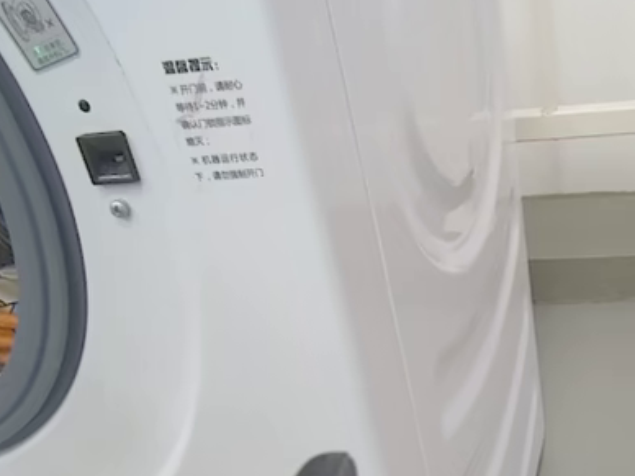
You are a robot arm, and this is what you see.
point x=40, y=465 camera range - 43.0 centimeters
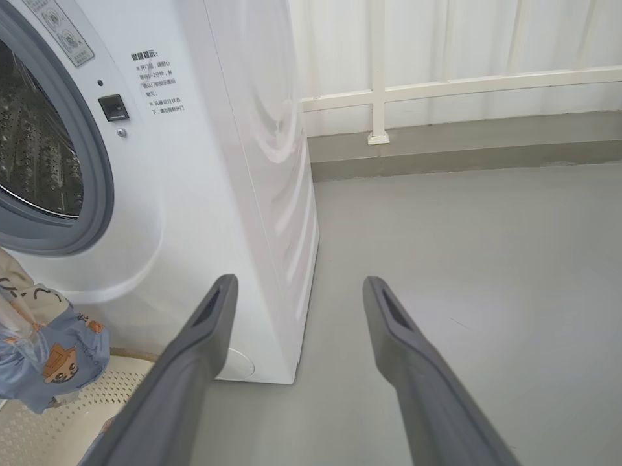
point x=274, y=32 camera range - 37.8 centimeters
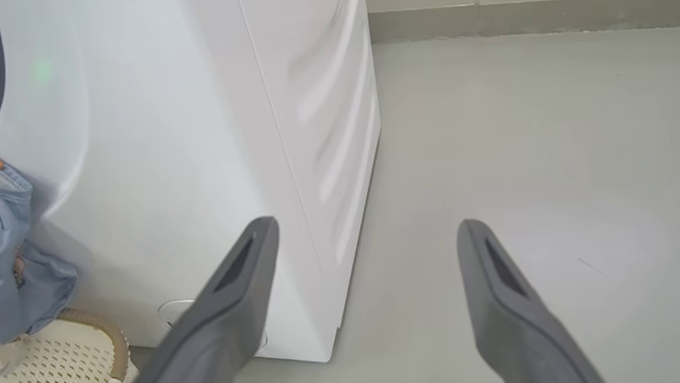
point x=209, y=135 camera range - 24.2 centimeters
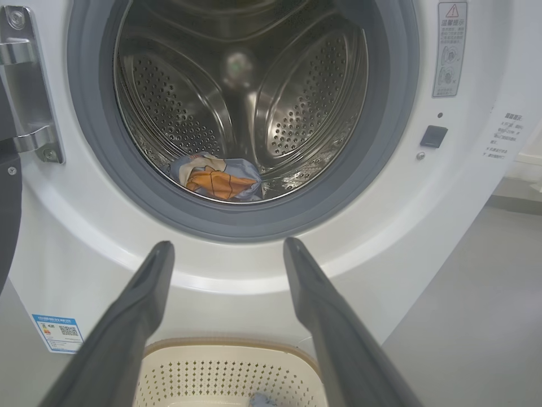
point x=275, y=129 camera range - 57.0 centimeters
